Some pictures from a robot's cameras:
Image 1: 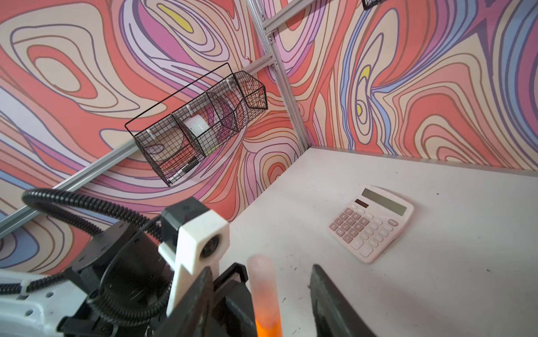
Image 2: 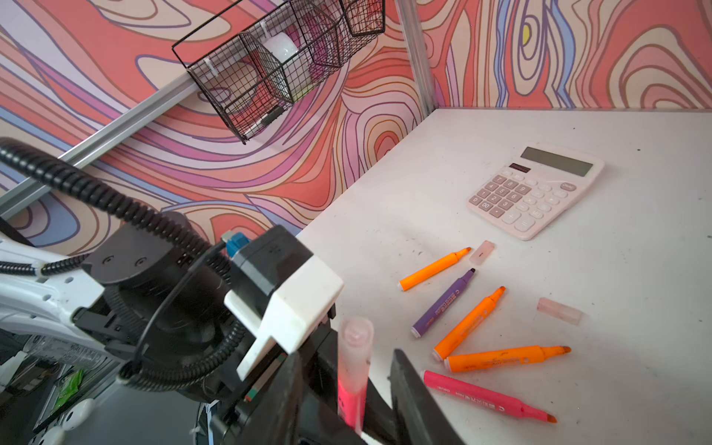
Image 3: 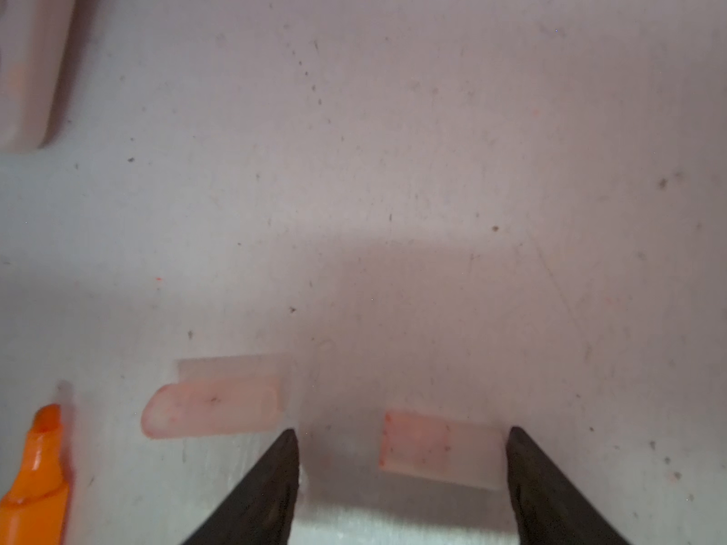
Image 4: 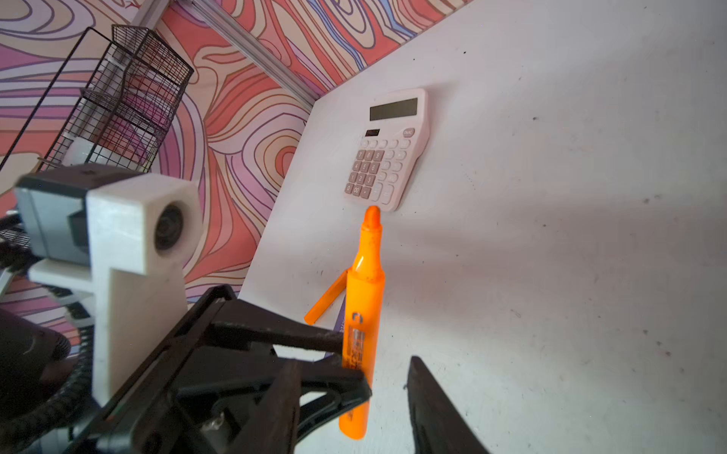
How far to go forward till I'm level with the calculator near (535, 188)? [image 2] Measured along the approach axis, the fingertips are short of the calculator near (535, 188) by 11.5 inches.
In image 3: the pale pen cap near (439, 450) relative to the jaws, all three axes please I can touch the pale pen cap near (439, 450) with my fingertips by moving 0.6 inches right, 0.2 inches down and 0.1 inches forward.
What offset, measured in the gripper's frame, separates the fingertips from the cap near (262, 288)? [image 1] Your fingertips get to the cap near (262, 288) if you move the hand 0.1 inches right, 0.5 inches down and 0.1 inches forward.
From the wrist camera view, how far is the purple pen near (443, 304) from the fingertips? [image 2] The distance separating the purple pen near (443, 304) from the fingertips is 11.3 inches.
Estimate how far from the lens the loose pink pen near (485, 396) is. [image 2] As far as I can tell, the loose pink pen near (485, 396) is 10.0 inches from the camera.
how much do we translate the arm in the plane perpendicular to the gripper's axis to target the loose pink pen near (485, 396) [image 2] The lateral and vertical move bringing the gripper in line with the loose pink pen near (485, 396) is 5.9 inches right and 7.0 inches down.
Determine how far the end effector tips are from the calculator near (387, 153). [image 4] The calculator near (387, 153) lies roughly 11.3 inches from the fingertips.
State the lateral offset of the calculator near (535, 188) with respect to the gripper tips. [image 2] The side offset from the fingertips to the calculator near (535, 188) works out to 11.8 inches right.
